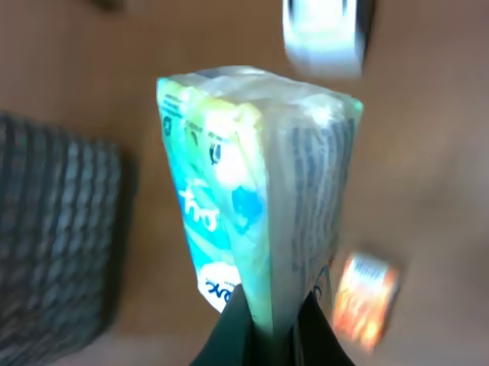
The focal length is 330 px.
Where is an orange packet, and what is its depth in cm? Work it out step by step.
Position in the image: (369, 285)
Endpoints: (337, 293), (389, 310)
Apparent span = √((389 - 337)² + (310 - 293)²) = 55 px
Actual span ≈ 5.2 cm
Distance from the camera = focal length · actual span / apparent span = 330 · 5.2 / 55 = 31.2 cm
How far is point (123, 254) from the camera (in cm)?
57.7
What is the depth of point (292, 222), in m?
0.073
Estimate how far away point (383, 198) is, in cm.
35.9
